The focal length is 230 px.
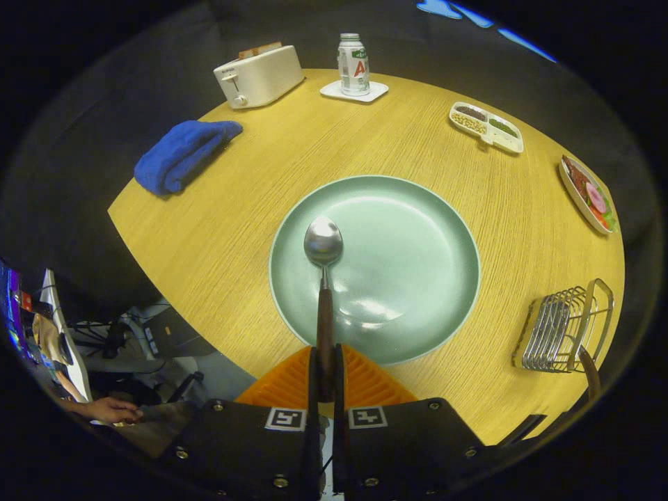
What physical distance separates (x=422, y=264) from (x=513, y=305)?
128 mm

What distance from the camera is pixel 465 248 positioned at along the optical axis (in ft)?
0.67

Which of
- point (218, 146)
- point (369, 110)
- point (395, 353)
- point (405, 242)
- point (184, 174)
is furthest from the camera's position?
point (369, 110)

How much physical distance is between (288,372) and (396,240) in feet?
0.59

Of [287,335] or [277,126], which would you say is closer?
[287,335]

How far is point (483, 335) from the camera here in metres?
0.18

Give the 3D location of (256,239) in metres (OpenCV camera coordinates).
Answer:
(-0.092, -0.015, 0.260)

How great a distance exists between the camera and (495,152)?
0.29 meters

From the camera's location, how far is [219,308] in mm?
227

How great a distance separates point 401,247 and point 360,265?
49mm

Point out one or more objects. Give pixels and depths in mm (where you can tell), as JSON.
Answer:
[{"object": "wire cutlery holder", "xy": [557, 330]}, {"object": "spoon", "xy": [323, 243], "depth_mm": 224}, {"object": "white coaster", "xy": [378, 90]}, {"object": "food dish", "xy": [588, 193]}, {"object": "divided snack tray", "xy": [487, 126], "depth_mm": 300}, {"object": "dark handle", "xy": [588, 368]}]

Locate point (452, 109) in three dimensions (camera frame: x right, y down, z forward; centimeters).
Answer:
(24.9, -33.5, 33.2)

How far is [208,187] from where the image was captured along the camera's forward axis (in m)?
0.32

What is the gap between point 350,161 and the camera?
0.983ft

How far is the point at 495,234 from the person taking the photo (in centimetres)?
22.9

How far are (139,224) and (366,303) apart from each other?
0.43 m

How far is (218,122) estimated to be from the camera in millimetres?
373

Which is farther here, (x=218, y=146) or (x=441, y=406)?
(x=218, y=146)
